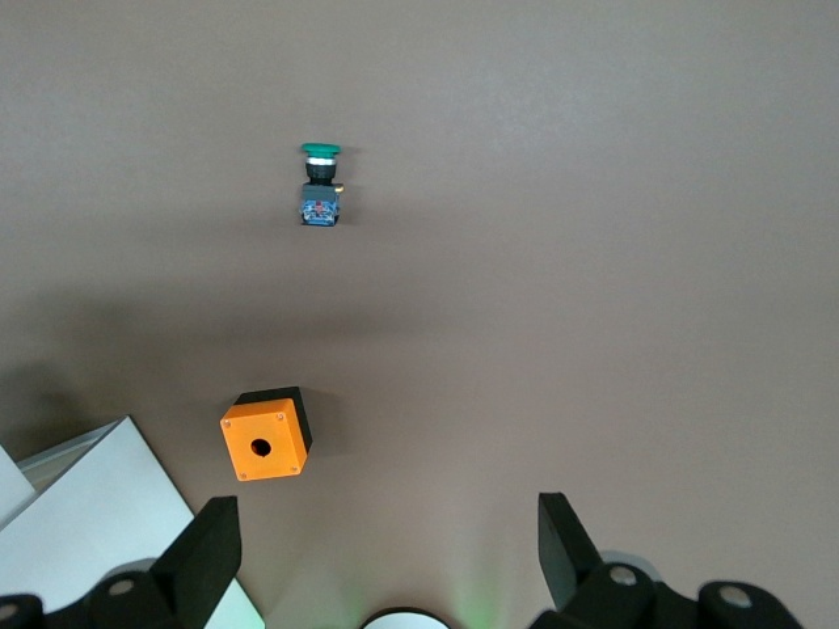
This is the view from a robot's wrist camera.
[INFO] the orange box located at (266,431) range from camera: 0.540 metres
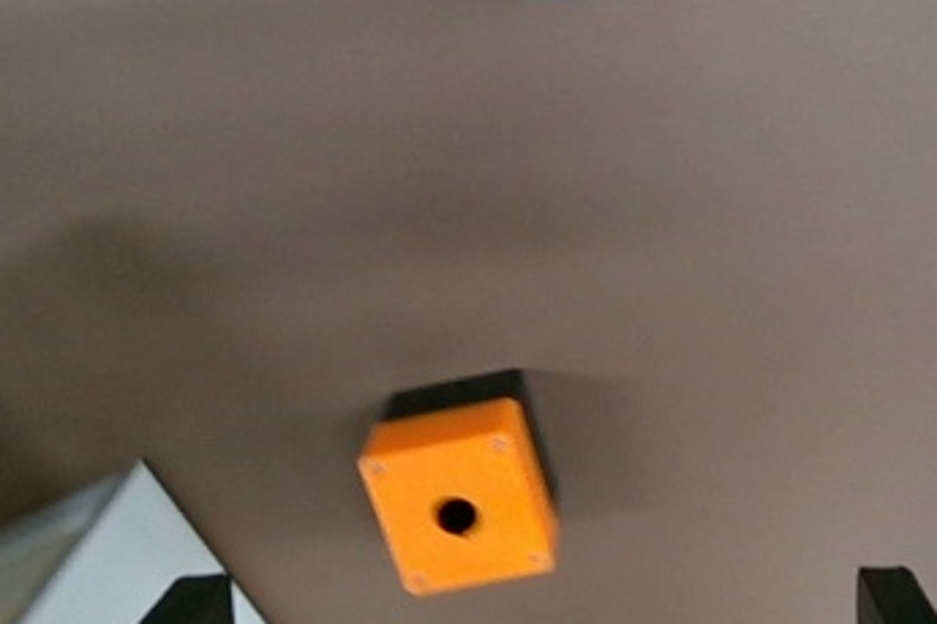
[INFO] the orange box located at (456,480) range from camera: 0.488 metres
